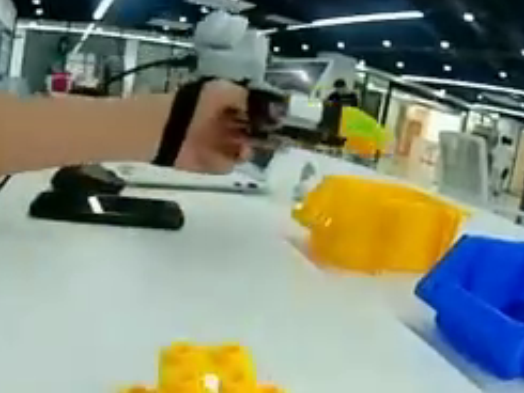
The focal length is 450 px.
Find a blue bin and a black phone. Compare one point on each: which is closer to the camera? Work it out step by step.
Blue bin: pixel (520, 308), depth ≈ 35.5 cm
Black phone: pixel (108, 210), depth ≈ 48.1 cm
Comparison: 35.5 < 48.1
Closer: blue bin
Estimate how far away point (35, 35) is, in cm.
542.3
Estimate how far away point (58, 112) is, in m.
0.36
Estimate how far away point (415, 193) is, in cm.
53.4
